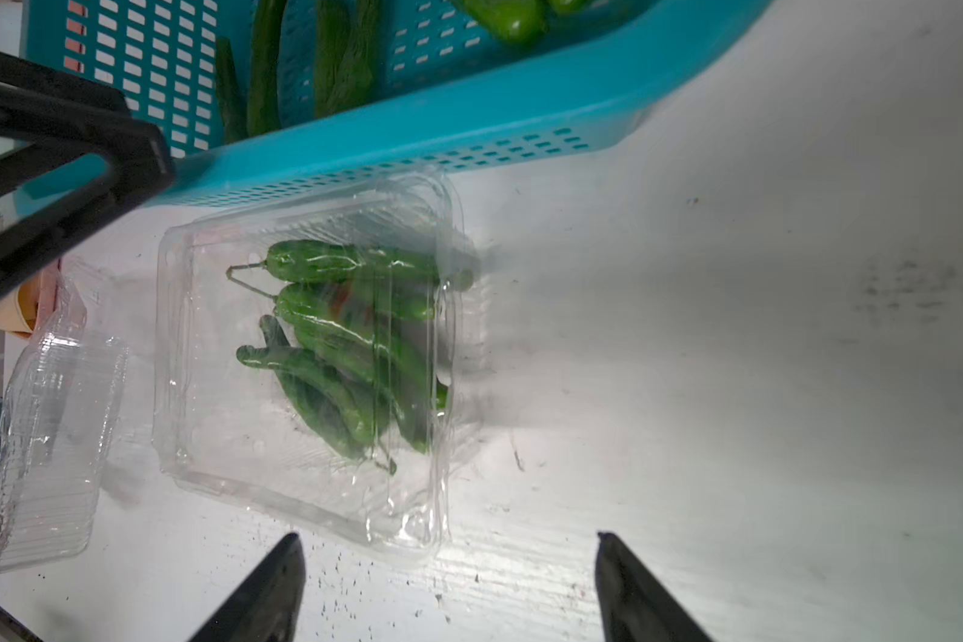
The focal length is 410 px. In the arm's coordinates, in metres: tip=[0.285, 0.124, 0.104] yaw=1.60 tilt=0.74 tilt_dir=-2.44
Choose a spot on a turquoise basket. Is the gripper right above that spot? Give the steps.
Turquoise basket: pixel (437, 138)
Going straight down, the gripper lands at: (559, 468)
Error right in the image ≈ -0.007 m
Error up in the image ≈ 0.098 m
Image right, in the arm's axes = (cos(yaw), sin(yaw)) = (cos(1.60), sin(1.60)) = (-0.029, 1.000)
Image up, in the arm's axes = (-sin(yaw), cos(yaw)) = (-1.000, -0.029)
Move = error right × image right + error up × image up = -0.007 × (-0.029, 1.000) + 0.098 × (-1.000, -0.029) = (-0.098, -0.010) m
Target = tip + move = (0.285, 0.124) + (-0.098, -0.010) = (0.187, 0.114) m
Distance to move = √((-0.098)² + (-0.010)²) = 0.099 m
Lined up (within 0.02 m)? 0.099 ≥ 0.02, so no
